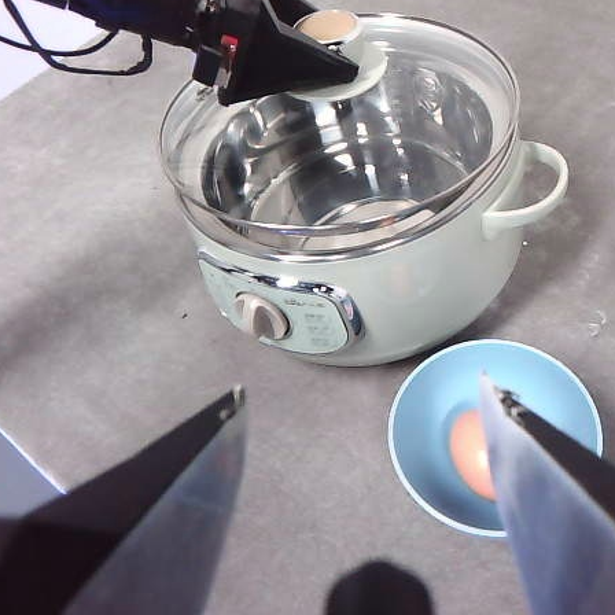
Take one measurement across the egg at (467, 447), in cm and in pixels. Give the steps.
Physical size ~ 4.8 cm
Edges: (462, 413), (476, 493)
Apparent size = sqrt((476 - 462)**2 + (493 - 413)**2) = 81 px
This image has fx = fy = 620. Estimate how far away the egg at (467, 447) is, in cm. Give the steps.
Distance from the camera = focal length * physical size / apparent size = 620 * 4.8 / 81 = 36.7 cm
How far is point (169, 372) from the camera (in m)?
0.49
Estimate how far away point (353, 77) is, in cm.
39.2
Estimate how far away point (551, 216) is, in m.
0.52
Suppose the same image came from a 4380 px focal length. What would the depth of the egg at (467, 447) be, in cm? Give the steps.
Distance from the camera = focal length * physical size / apparent size = 4380 * 4.8 / 81 = 259.6 cm
